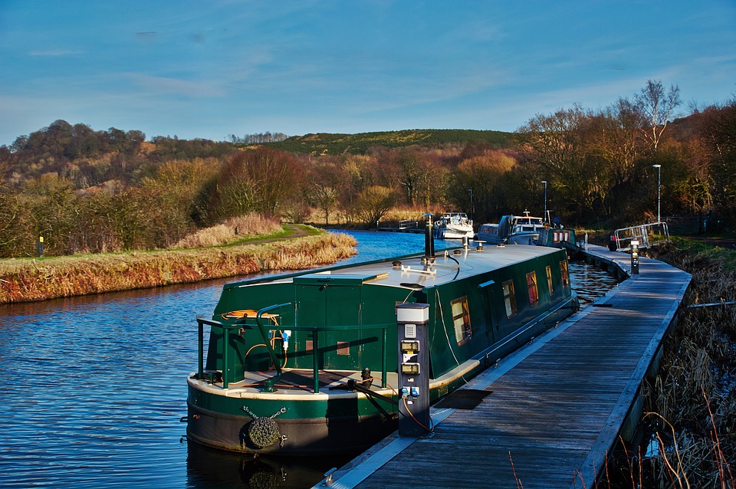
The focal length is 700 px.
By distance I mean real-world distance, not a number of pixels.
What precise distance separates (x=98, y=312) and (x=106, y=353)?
5990 millimetres

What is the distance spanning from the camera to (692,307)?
17.2 meters

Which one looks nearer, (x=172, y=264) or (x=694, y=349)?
(x=694, y=349)

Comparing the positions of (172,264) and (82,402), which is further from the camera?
(172,264)

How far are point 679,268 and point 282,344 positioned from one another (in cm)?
2319

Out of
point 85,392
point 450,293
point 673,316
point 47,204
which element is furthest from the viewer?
point 47,204

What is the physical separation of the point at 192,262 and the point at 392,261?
17.8 metres

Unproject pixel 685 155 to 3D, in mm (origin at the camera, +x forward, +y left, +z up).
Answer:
(44031, -19938, 5617)

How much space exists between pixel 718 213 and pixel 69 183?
30558mm

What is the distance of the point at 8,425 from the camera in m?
9.88

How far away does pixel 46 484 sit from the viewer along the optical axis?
792 centimetres

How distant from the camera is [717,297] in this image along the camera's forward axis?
18375 millimetres

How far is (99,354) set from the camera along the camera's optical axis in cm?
1424

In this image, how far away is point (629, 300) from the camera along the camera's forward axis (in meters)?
17.9

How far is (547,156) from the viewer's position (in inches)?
2425

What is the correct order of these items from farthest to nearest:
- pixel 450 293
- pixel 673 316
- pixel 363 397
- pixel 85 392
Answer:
1. pixel 673 316
2. pixel 85 392
3. pixel 450 293
4. pixel 363 397

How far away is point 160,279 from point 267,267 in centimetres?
604

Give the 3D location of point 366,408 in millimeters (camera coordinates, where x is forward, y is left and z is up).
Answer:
(8000, 13, -1879)

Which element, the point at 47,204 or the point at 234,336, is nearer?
the point at 234,336

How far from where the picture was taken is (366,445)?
7.98 metres

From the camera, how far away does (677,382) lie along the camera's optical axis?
1038 centimetres

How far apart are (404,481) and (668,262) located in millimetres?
28276

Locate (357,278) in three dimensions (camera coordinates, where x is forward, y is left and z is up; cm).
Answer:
(932, 14, -45)
